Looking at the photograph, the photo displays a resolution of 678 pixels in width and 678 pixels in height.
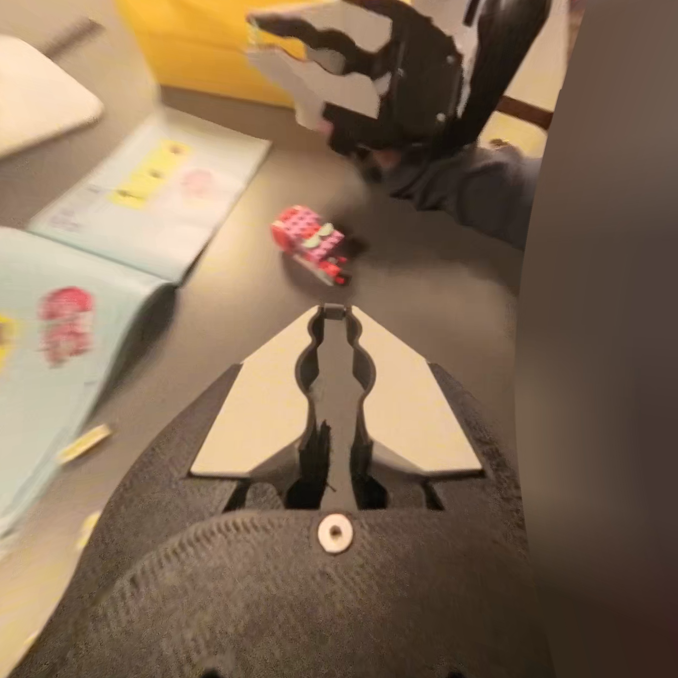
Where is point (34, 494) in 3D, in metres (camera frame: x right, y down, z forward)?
(-0.180, 0.092, 0.169)

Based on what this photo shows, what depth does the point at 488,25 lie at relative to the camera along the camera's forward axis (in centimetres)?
15.9

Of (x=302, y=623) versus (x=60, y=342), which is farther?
(x=60, y=342)

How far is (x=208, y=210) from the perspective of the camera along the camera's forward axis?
0.869 ft

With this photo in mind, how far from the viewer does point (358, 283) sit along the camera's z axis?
26.0cm

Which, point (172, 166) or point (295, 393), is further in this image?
point (172, 166)

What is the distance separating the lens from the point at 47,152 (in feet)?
0.87

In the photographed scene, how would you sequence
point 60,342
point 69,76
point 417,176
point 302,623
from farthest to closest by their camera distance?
point 69,76
point 417,176
point 60,342
point 302,623

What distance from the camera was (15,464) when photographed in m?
0.17

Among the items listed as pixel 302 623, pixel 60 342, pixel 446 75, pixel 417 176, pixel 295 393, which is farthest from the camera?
pixel 417 176

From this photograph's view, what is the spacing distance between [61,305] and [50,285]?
1.7cm

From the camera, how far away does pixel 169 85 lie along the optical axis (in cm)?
32.1

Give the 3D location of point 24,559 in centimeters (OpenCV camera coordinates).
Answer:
(-17.4, 12.2, 15.8)

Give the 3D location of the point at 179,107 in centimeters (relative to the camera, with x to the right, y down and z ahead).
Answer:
(-17.4, -25.4, 31.2)

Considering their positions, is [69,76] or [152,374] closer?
[152,374]

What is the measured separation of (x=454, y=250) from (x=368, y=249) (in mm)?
91

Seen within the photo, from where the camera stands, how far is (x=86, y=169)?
0.26 meters

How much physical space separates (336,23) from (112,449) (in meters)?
0.32

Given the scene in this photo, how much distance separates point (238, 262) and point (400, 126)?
16.9 centimetres

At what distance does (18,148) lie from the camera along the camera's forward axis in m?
0.26

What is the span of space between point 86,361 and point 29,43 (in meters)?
0.41

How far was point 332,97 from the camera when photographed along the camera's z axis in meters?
0.21

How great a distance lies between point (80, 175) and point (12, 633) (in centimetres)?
32.9
